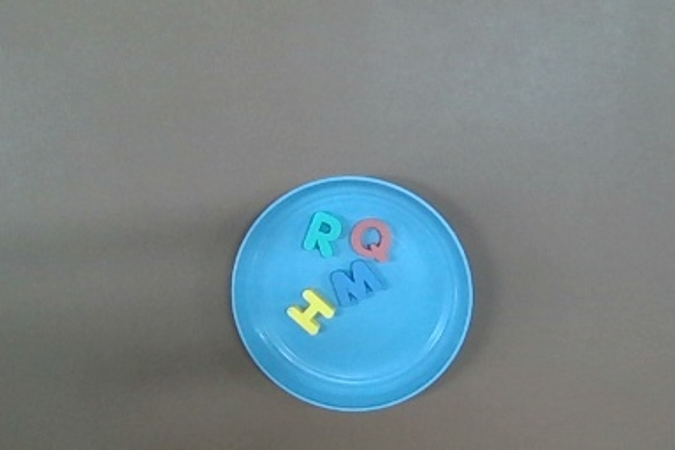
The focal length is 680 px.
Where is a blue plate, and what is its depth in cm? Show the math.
Position in the image: (352, 275)
Edge pixels: (232, 294), (471, 294)
Span in pixels = 471 - 232 = 239 px
Physical span: about 19.6 cm
Depth = focal length * physical span / span in pixels = 680 * 19.6 / 239 = 55.8 cm
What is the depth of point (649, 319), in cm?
58.0
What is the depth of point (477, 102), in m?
0.538
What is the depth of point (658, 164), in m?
0.547
